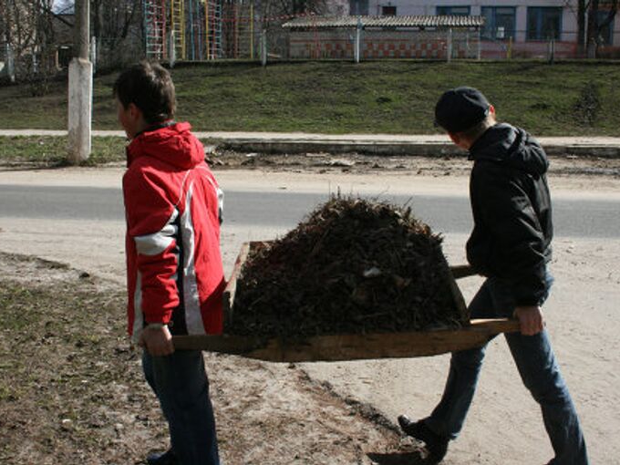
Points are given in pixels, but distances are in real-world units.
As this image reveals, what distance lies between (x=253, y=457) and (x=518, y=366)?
121 cm

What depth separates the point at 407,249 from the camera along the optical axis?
117 inches

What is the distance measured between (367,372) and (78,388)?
1586mm

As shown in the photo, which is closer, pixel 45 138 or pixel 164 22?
pixel 45 138

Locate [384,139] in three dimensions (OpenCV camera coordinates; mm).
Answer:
(1791, -2252, 19071)

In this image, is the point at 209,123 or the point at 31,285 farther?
the point at 209,123

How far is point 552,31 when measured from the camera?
47.4 m

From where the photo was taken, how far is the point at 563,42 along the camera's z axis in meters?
44.0

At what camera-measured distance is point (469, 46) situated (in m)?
33.9

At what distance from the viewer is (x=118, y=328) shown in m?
5.14

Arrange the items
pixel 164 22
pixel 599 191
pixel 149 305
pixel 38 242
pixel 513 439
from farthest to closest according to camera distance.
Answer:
1. pixel 164 22
2. pixel 599 191
3. pixel 38 242
4. pixel 513 439
5. pixel 149 305

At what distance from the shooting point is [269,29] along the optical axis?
37.4 m

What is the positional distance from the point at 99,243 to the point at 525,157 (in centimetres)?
601

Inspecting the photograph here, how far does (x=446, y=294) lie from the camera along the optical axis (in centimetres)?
289

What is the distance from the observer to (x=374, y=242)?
2.97m

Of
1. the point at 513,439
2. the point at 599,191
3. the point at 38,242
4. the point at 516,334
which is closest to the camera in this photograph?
the point at 516,334

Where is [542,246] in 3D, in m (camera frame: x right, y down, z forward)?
(0.87, 0.05, 2.97)

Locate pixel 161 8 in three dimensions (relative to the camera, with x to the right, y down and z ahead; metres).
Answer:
(-6.43, -9.72, 34.50)

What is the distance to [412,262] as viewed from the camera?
2.91 m

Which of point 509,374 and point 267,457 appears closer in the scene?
point 267,457

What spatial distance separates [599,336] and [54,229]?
20.2 ft

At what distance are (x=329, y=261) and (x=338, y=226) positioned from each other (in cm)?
17

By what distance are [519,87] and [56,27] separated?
30721 millimetres
